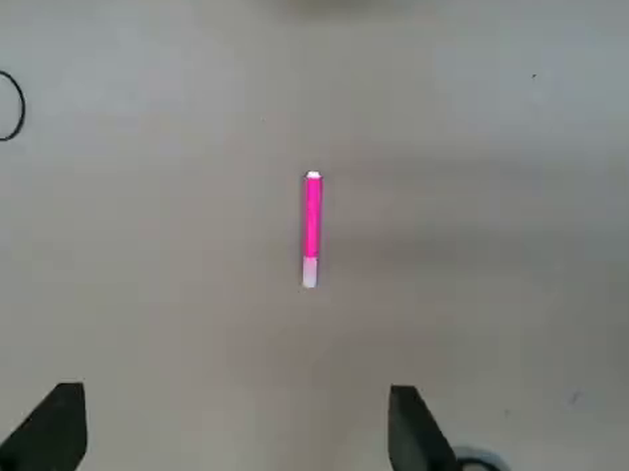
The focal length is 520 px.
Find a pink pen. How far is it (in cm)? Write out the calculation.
Pixel: (310, 229)
Edges: (310, 288), (314, 172)
Apparent size = sqrt((314 - 310)**2 + (288 - 172)**2) = 116 px
True size ~ 13.4 cm
Distance from the camera = focal length * true size / apparent size = 520 * 13.4 / 116 = 60.1 cm
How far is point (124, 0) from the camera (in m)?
0.543
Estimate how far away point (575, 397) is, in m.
0.640
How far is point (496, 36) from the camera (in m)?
0.551
